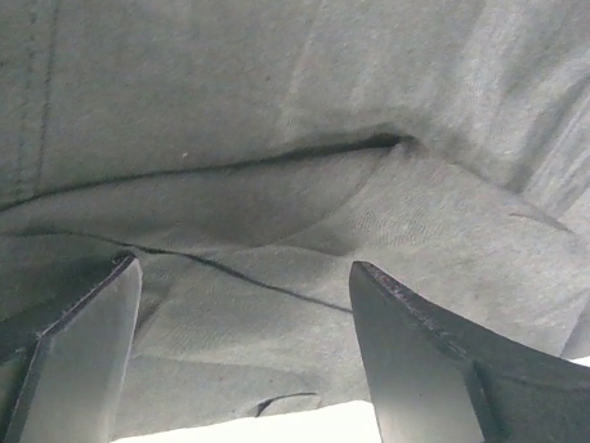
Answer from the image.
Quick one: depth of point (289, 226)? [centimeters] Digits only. 15.7
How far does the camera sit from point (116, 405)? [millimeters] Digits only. 127
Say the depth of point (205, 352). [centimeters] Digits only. 17.8
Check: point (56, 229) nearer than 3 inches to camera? no
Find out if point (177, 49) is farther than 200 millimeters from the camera no
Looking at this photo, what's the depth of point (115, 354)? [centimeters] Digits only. 12.4
